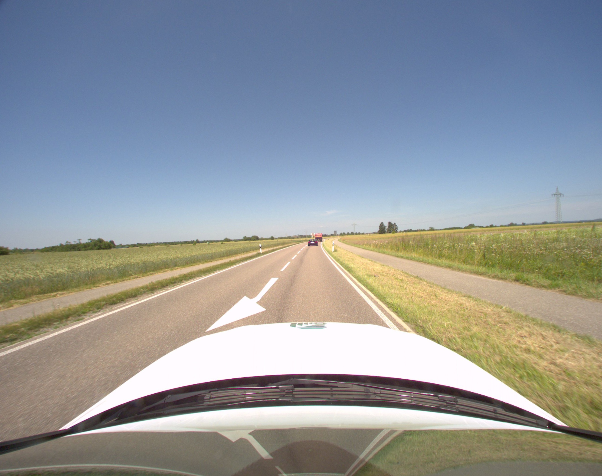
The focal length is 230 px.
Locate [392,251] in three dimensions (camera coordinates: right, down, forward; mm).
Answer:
(8876, 1506, 22935)

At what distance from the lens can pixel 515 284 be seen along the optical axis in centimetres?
777

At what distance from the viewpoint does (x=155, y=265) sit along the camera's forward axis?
654 inches

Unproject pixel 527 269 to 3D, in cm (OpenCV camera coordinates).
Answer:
(929, 136, 941)

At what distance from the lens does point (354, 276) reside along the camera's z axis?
8818mm

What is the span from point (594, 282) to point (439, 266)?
241 inches

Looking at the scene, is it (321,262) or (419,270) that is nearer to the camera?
(419,270)

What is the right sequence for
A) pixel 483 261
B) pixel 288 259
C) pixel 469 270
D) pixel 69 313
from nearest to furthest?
pixel 69 313, pixel 469 270, pixel 483 261, pixel 288 259

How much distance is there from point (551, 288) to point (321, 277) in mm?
7119

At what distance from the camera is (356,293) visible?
612 centimetres

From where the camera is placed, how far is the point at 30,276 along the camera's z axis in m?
9.47

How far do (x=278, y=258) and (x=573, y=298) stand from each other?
47.3 feet

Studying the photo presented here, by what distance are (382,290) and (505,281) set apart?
5.69 meters

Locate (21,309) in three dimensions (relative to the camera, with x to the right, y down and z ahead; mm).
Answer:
(-9391, 2364, 7462)

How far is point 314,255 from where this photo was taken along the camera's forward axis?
63.6 feet

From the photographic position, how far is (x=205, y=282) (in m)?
7.97

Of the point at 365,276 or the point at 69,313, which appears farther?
the point at 365,276

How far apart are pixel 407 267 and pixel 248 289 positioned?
30.8 feet

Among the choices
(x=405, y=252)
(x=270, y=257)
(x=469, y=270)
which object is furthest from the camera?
(x=405, y=252)

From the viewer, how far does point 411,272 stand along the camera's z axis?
35.0ft

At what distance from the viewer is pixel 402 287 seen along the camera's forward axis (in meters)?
6.62

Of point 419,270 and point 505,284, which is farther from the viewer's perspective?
point 419,270

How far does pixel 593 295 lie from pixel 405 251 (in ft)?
47.4
